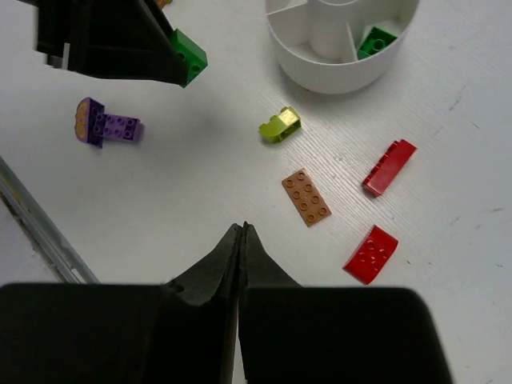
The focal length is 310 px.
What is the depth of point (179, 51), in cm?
25.0
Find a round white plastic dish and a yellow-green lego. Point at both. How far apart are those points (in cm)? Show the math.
Round white plastic dish: pixel (318, 35), depth ~ 33.0 cm
Yellow-green lego: pixel (283, 124), depth ~ 36.1 cm
Offset in the image plane ~ 9.4 cm
Depth offset = 36.1 - 33.0 = 3.1 cm
Distance = sqrt(offset in the image plane**2 + depth offset**2) = sqrt(9.4**2 + 3.1**2) = 9.9 cm
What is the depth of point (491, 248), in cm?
33.7
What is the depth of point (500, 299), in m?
0.331
